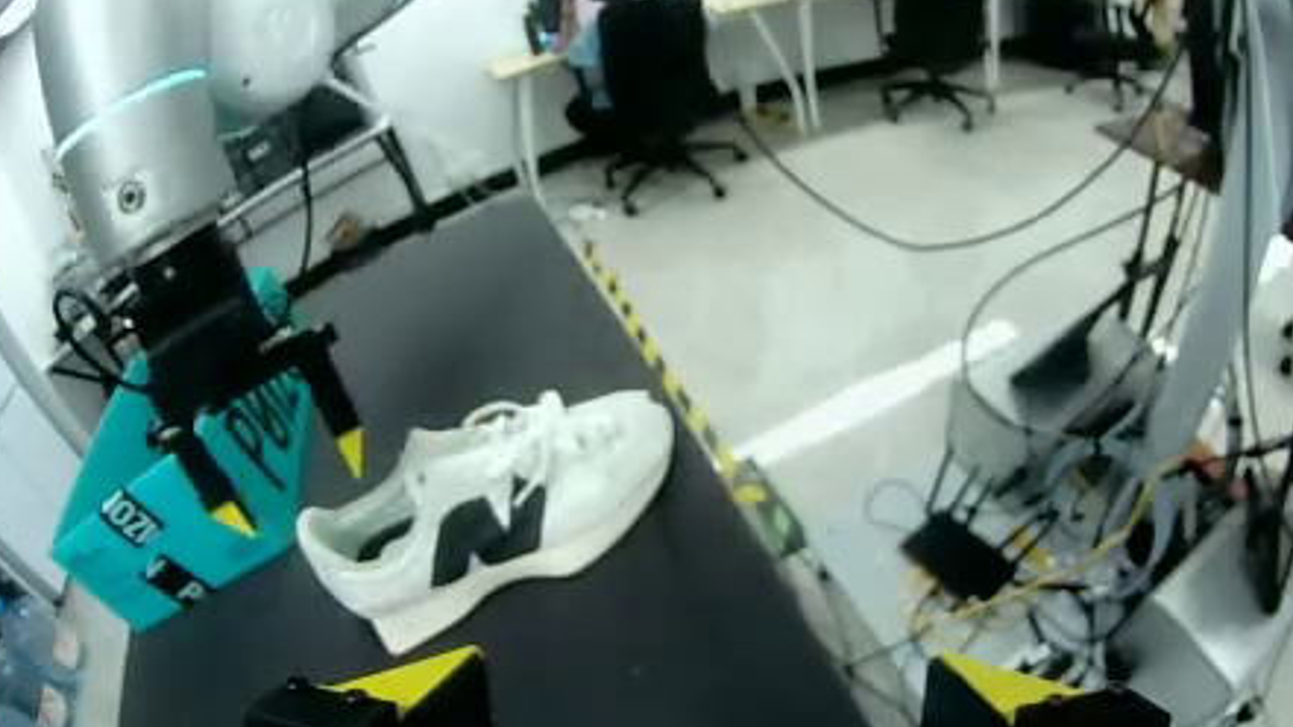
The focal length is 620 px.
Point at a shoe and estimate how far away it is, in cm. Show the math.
Pixel: (523, 493)
Opposite edges: (461, 428), (528, 575)
Size in pixels = sqrt((528 - 461)^2 + (575 - 428)^2) = 162 px
True size ≈ 11.5 cm
Distance from the camera = focal length * true size / size in pixels = 620 * 11.5 / 162 = 44.0 cm
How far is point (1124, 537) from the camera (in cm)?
84.6
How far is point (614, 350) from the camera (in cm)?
61.3
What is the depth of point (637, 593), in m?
0.414
